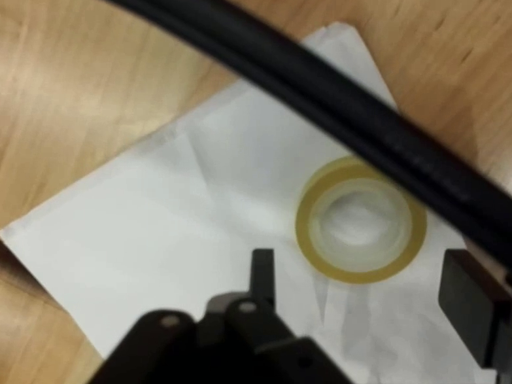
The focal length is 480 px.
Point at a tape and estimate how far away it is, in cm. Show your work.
Pixel: (359, 263)
Opposite edges: (305, 189), (407, 265)
Size in the image = √((407 - 305)² + (265 - 189)²) = 127 px
Actual size ≈ 4.9 cm
Distance from the camera = focal length × actual size / size in the image = 480 × 4.9 / 127 = 18.5 cm
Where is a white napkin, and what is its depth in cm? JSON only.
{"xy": [135, 245], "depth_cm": 20.2}
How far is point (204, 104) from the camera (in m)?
0.176
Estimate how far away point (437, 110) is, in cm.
16.6
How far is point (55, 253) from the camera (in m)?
0.204
